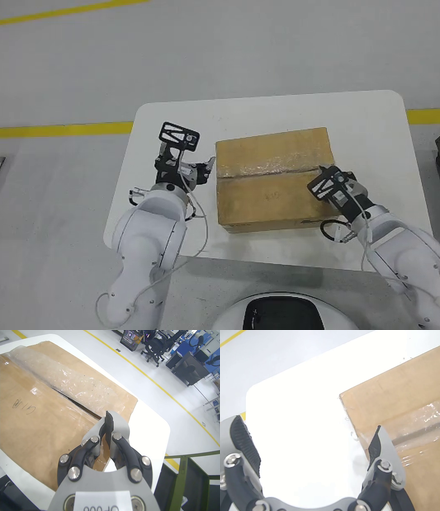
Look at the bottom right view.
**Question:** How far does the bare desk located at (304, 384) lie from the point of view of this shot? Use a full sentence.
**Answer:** The camera is separated from the bare desk located at (304, 384) by 494 millimetres.

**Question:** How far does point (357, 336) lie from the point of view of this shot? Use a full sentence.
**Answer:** The camera is separated from point (357, 336) by 1231 millimetres.

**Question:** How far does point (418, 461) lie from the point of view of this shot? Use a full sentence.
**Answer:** The camera is separated from point (418, 461) by 207 millimetres.

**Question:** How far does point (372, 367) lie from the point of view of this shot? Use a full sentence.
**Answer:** The camera is separated from point (372, 367) by 445 millimetres.

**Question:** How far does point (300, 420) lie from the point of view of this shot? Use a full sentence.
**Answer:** The camera is separated from point (300, 420) by 458 millimetres.

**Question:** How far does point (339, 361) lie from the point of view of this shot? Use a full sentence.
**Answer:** The camera is separated from point (339, 361) by 481 millimetres.

